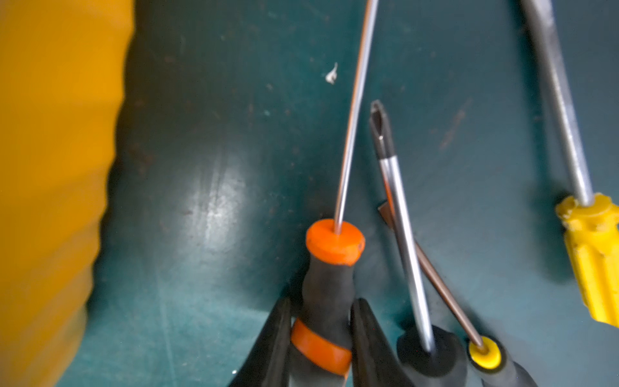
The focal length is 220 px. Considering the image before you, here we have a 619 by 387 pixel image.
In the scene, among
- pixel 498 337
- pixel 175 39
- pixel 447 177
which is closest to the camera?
pixel 175 39

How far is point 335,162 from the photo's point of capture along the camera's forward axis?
0.262 ft

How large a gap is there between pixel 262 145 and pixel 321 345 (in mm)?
67

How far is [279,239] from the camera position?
88mm

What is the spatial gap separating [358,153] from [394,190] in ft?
0.057

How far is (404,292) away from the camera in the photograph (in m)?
0.107

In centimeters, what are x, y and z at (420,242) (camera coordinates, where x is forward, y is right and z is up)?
(9.7, 4.9, -2.1)

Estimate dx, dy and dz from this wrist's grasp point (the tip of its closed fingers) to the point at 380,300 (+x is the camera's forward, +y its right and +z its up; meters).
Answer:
(0.012, 0.029, 0.001)

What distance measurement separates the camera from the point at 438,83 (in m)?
0.074

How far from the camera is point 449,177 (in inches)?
3.43

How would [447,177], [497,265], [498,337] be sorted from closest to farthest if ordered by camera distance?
[447,177], [497,265], [498,337]

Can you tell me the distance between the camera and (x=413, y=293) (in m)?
0.085

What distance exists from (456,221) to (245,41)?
0.103 metres

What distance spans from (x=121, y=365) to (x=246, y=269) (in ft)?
0.250

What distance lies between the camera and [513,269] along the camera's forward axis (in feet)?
0.360

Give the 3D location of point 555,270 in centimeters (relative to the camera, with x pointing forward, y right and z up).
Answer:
(11.4, 12.8, -3.9)

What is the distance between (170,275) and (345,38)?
103 mm

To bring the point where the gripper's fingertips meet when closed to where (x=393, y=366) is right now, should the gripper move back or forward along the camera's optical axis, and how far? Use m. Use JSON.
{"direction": "back", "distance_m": 0.035}

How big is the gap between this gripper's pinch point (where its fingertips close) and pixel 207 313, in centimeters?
5.1

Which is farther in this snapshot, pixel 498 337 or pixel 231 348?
pixel 498 337

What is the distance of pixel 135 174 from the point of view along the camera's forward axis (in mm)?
71

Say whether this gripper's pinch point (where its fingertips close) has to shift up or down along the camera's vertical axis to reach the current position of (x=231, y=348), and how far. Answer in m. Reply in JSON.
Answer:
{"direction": "down", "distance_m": 0.021}

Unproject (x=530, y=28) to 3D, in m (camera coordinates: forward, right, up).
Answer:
(0.071, 0.072, 0.049)

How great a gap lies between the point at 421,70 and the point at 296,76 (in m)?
0.042

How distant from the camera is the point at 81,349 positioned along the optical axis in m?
0.095

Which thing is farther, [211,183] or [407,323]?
[407,323]
